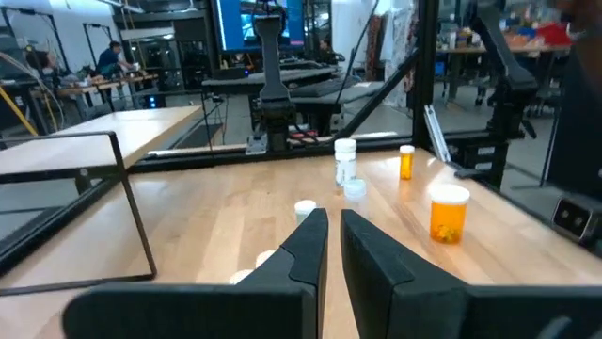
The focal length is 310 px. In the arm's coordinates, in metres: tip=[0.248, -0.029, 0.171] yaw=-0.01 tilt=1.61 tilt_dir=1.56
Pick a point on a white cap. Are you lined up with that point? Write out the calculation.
White cap: at (448, 194)
Spot straight below the gripper: below the picture
Offset right in the picture ~ 0.166 m
Offset up in the picture ~ 0.256 m
Picture right, in the arm's axes = (cos(yaw), sin(yaw)) = (cos(-0.01), sin(-0.01)) = (1.000, -0.010)
Picture up, in the arm's axes = (-sin(yaw), cos(yaw)) = (0.010, 1.000)
Move = offset right * picture right + offset up * picture up = 0.166 * (1.000, -0.010) + 0.256 * (0.010, 1.000) = (0.169, 0.254) m
Target = tip + move = (0.248, -0.029) + (0.169, 0.254) = (0.417, 0.225) m
Length of the move = sqrt(0.169**2 + 0.254**2) = 0.305 m
Lined up (within 0.02 m)? 0.305 >= 0.02, so no
